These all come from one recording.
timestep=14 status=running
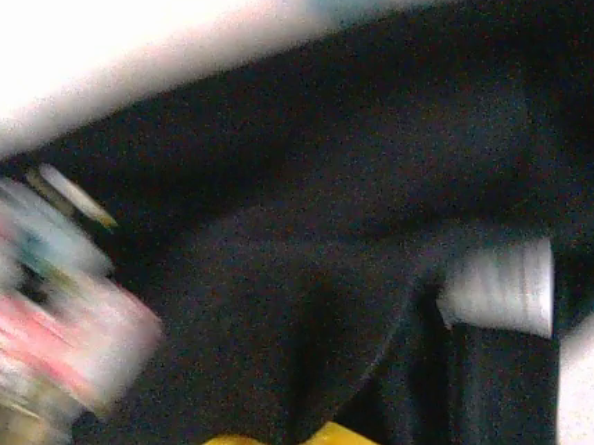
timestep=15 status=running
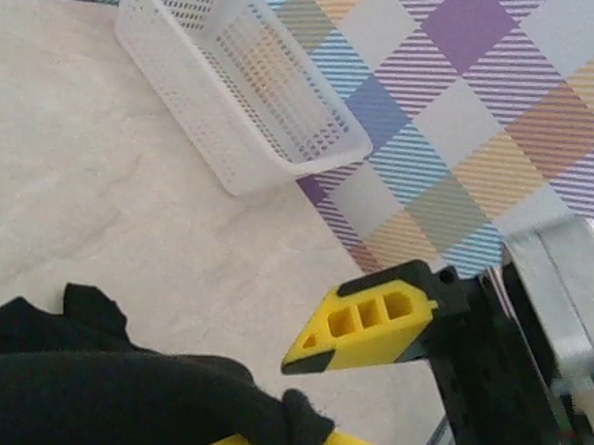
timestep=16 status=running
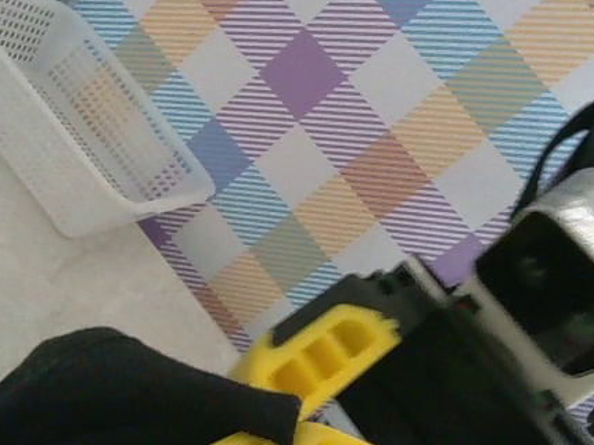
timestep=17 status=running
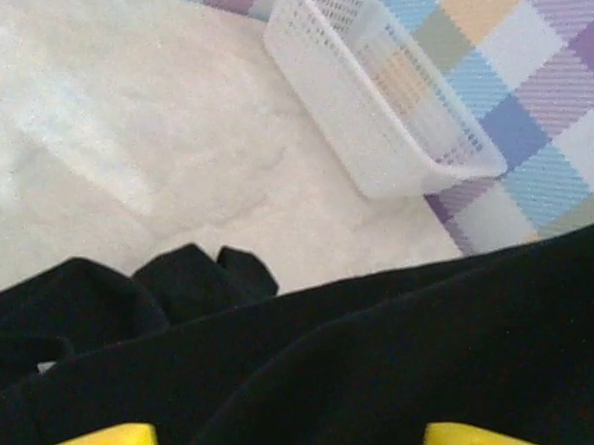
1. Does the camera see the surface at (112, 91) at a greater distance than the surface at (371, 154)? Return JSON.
{"value": false}
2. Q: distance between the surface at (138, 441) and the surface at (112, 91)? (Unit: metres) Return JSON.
{"value_m": 0.469}
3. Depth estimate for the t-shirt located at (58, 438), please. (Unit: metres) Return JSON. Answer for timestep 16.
{"value_m": 0.101}
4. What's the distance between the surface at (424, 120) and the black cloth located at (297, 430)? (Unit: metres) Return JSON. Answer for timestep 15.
{"value_m": 0.721}
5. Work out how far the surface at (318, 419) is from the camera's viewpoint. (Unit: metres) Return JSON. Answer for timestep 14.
{"value_m": 0.086}
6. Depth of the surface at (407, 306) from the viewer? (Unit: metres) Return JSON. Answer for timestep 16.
{"value_m": 0.175}
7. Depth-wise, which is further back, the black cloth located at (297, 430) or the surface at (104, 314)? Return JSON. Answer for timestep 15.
{"value": "surface at (104, 314)"}
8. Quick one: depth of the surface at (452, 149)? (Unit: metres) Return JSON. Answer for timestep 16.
{"value_m": 0.708}
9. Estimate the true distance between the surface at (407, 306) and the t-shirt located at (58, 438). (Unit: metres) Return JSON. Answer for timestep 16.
{"value_m": 0.111}
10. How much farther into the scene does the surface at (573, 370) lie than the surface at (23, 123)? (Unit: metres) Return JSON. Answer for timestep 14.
{"value_m": 0.092}
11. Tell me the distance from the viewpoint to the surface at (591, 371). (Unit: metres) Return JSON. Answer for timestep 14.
{"value_m": 0.449}
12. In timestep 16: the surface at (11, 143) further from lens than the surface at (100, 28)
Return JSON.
{"value": false}
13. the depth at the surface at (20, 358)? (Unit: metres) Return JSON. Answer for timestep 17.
{"value_m": 0.265}
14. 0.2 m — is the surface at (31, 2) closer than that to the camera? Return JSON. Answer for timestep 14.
{"value": false}
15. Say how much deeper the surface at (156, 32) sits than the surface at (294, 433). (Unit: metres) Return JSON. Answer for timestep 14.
{"value_m": 0.371}
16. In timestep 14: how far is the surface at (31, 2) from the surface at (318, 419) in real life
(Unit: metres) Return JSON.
{"value_m": 0.433}
